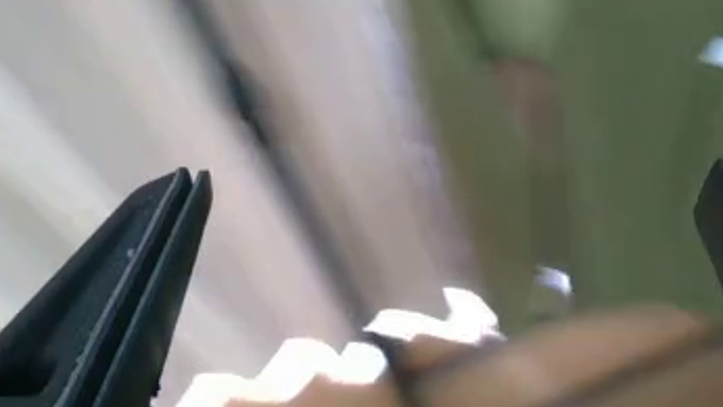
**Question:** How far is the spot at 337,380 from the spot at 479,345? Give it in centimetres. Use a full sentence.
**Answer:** In the real scene, the spot at 337,380 and the spot at 479,345 are separated by 29.1 centimetres, point to point.

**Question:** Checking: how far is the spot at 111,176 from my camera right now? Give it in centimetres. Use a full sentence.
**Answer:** Looking through the camera, the spot at 111,176 is about 86.8 centimetres away.

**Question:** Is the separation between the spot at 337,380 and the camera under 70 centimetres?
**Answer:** nope

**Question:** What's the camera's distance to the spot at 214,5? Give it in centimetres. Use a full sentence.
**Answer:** The spot at 214,5 has a depth from the camera of 76.5 centimetres.

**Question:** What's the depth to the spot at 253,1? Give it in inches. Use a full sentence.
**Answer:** The spot at 253,1 lies at roughly 31.2 inches from the camera.

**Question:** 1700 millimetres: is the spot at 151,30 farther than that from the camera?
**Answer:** nope

